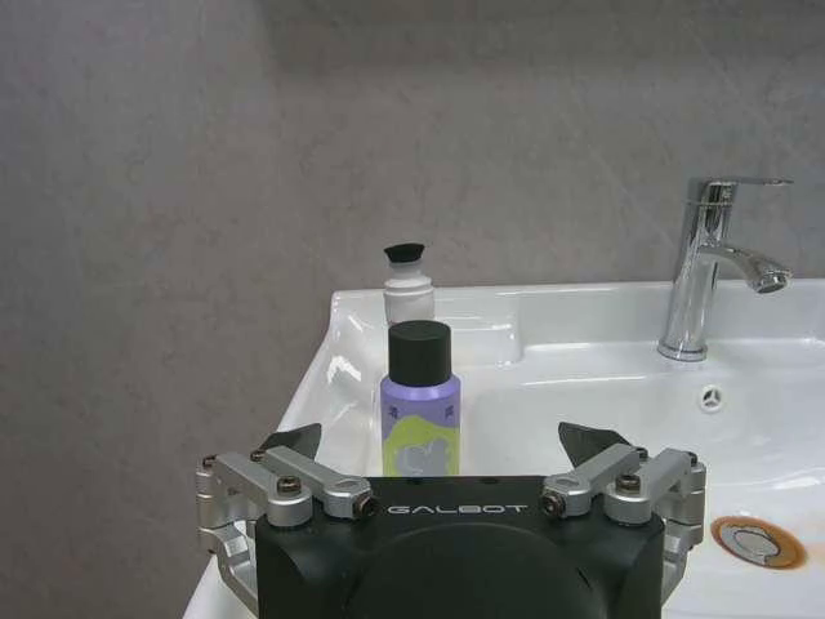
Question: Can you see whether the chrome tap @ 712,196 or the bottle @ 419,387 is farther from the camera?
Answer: Probably the chrome tap.

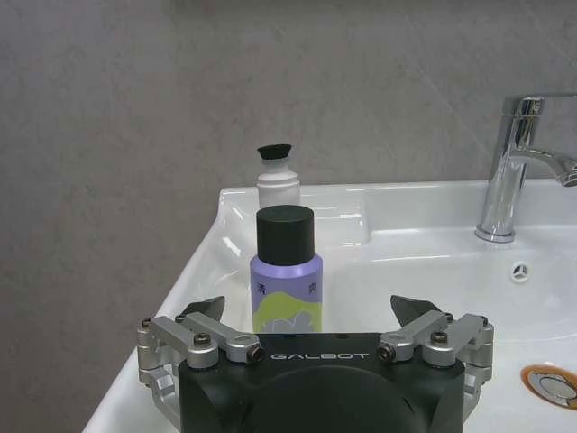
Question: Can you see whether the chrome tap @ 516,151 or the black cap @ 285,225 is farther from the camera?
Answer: Probably the chrome tap.

